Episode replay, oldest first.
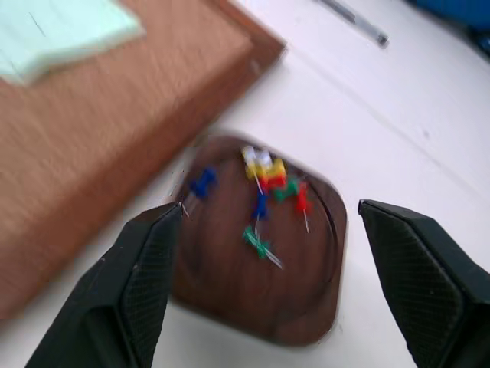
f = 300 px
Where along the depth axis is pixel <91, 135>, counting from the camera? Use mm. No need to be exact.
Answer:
137 mm
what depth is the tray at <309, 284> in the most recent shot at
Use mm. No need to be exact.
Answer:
151 mm
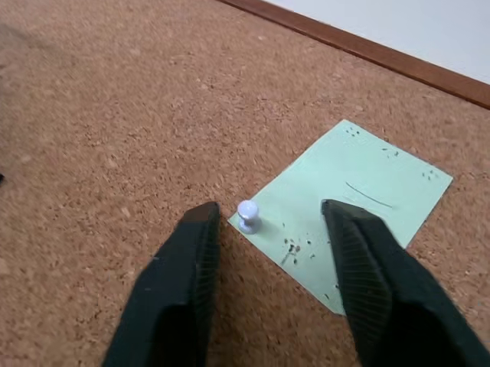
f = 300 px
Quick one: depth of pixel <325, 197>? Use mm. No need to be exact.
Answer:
110 mm
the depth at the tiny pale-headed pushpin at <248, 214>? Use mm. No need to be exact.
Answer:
93 mm
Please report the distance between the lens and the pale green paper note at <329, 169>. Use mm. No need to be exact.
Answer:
118 mm
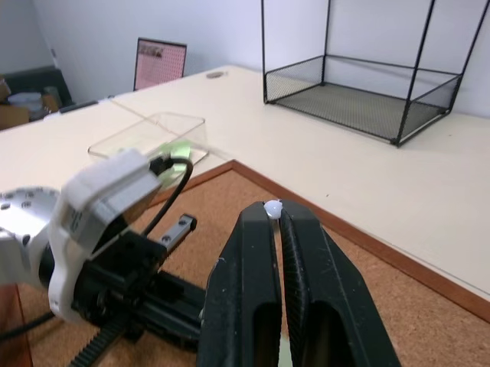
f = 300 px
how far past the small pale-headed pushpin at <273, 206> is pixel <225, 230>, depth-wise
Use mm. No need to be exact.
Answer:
208 mm
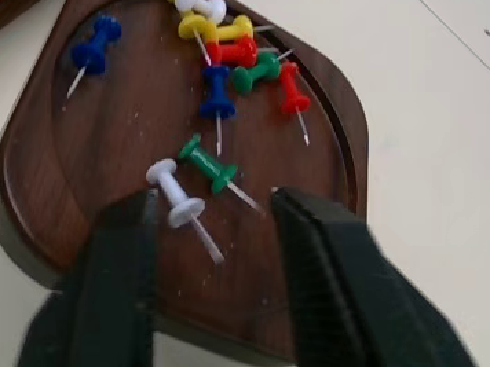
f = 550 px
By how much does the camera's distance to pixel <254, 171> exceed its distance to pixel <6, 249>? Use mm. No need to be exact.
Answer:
48 mm
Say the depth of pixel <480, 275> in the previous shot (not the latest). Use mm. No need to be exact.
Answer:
252 mm
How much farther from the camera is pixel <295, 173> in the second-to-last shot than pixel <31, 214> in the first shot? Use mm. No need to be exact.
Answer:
292 mm
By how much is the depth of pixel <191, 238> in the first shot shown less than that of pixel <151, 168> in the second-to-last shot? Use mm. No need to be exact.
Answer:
22 mm
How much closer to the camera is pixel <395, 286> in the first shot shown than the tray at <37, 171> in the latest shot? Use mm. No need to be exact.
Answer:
22 mm
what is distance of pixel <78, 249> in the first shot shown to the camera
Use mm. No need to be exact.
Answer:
112 mm
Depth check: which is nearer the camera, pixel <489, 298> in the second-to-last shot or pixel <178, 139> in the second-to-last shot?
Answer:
pixel <489, 298> in the second-to-last shot
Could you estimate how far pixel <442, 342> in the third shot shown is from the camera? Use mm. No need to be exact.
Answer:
198 mm
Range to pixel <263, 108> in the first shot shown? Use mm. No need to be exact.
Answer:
206 mm
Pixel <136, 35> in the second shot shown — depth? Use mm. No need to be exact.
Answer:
179 mm
